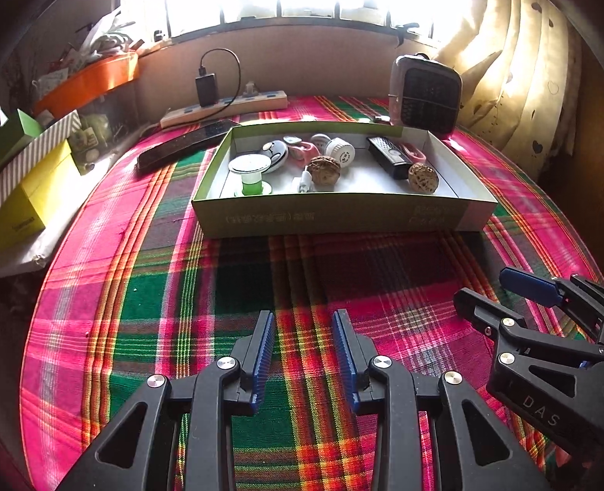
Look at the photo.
[request] Which has the larger distance to the camera, pixel <345, 75> or the shallow box at <341, 217>?
[reply] pixel <345, 75>
[request] Next: depth of pixel <166, 157> minus depth of pixel <341, 303>. Give it in m.
[reply] 0.125 meters
[request] Could you check if pixel <313, 281> is closer to the camera than 0.2 meters?
[reply] yes
[request] Which is at a greater distance from the camera, pixel <193, 221> or pixel <305, 266>?
[reply] pixel <193, 221>
[request] From this vantage point, how far off is pixel <114, 137>? Give it in m.
[reply] 0.373 meters
[request] What is the distance between the shallow box at <341, 217> and pixel <341, 303>, measured point to point? Give it in m.
[reply] 0.058 meters
[request] Let me check the distance from pixel <305, 266> to pixel <166, 157>. Give it in m.
[reply] 0.247 meters
